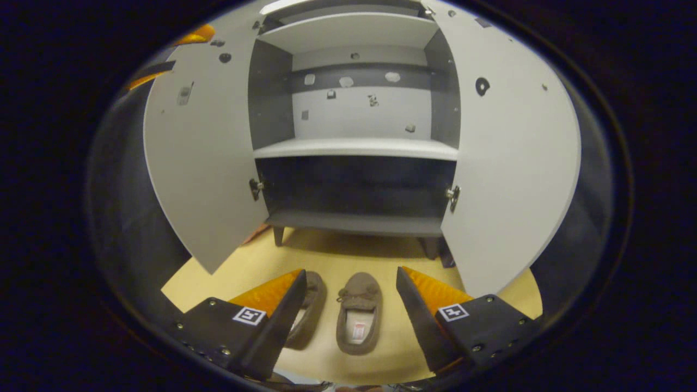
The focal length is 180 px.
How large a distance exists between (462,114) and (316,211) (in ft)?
1.43

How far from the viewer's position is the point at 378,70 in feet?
1.41

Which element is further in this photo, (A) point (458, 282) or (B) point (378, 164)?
(B) point (378, 164)

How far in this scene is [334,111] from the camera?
1.753 feet

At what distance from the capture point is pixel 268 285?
0.11m

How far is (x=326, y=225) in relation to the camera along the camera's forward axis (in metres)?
0.40

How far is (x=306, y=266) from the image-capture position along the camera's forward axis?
0.42m

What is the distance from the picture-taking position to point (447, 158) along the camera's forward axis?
297 mm

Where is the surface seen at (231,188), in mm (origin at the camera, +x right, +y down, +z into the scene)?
(-243, -28, 300)

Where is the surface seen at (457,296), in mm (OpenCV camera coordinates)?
(70, 72, 82)

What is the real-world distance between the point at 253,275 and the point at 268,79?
634 mm

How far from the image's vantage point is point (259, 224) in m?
0.40

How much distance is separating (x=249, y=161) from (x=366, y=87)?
45.3cm

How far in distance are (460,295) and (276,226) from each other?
0.49 metres

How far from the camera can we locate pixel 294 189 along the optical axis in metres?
0.60

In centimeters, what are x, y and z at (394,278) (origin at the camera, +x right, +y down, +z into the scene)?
(10.7, 21.2, 37.1)

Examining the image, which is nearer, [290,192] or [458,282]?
[458,282]

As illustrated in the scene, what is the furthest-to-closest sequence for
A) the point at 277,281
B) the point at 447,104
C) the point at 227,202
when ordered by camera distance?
the point at 447,104
the point at 227,202
the point at 277,281

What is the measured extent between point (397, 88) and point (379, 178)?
0.38 m

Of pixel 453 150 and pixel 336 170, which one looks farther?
pixel 336 170

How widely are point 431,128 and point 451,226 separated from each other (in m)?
0.40

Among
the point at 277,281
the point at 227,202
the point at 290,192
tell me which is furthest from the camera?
the point at 290,192

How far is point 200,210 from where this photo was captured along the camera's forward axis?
0.22m
